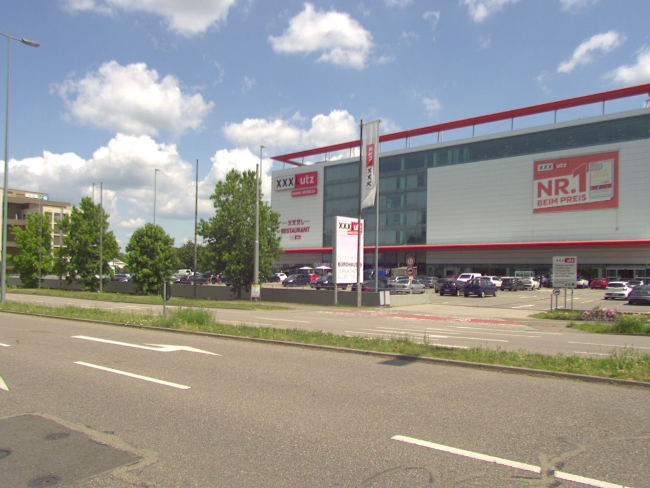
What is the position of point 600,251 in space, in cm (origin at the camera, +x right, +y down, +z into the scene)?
(3992, 118, 7685)

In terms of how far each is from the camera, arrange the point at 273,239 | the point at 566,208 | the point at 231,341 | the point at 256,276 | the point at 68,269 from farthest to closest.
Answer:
the point at 566,208 → the point at 68,269 → the point at 273,239 → the point at 256,276 → the point at 231,341

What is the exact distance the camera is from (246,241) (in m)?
40.4

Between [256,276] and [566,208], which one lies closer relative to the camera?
[256,276]

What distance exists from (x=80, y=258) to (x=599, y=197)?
234ft

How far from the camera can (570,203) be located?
261 feet

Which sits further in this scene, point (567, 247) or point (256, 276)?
point (567, 247)

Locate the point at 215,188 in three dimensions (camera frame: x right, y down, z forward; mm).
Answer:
(-8650, -4253, 39612)

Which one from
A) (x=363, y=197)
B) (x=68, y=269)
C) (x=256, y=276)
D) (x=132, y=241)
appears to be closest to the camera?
(x=363, y=197)

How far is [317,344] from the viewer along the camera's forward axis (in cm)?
977

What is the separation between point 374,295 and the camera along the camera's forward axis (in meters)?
38.3

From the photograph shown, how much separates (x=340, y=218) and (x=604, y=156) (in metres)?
60.4

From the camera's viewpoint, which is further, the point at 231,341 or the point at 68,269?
the point at 68,269

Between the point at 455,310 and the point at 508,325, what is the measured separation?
8.98 meters

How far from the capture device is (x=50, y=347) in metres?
10.0

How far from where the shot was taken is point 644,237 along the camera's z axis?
73.7 m

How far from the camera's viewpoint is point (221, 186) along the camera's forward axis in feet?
130

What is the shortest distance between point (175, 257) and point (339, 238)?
22.1 m

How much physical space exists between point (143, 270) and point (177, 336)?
123 feet

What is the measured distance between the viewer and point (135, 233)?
155ft

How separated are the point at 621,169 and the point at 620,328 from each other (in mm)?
67083

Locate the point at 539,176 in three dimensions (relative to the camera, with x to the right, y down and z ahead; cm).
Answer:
(3345, -1017, 8261)

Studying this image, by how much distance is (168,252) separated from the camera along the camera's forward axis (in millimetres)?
47674
